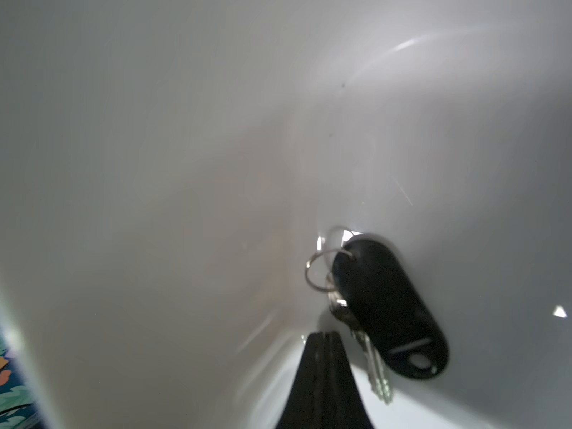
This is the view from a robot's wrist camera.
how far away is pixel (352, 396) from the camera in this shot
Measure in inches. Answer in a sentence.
From where the picture was taken, pixel (352, 396) is about 2.5 inches away.

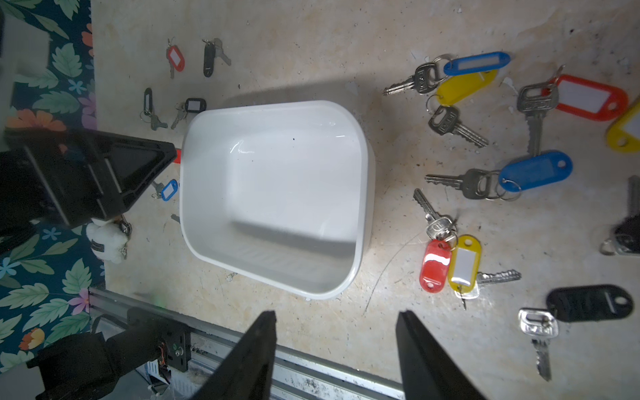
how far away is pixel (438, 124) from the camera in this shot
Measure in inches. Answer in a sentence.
From where the picture was taken, pixel (438, 124) is about 8.1 inches away.

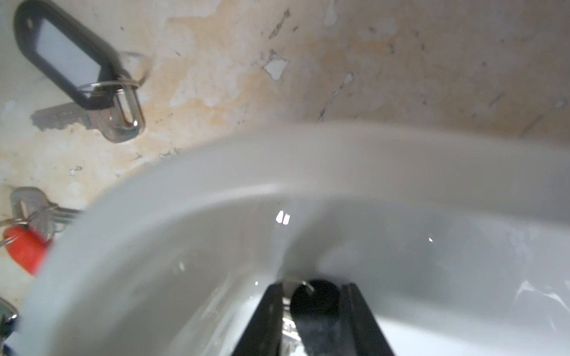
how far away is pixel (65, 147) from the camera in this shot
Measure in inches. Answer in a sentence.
From where the picture was taken, pixel (65, 147) is about 4.4 inches away.

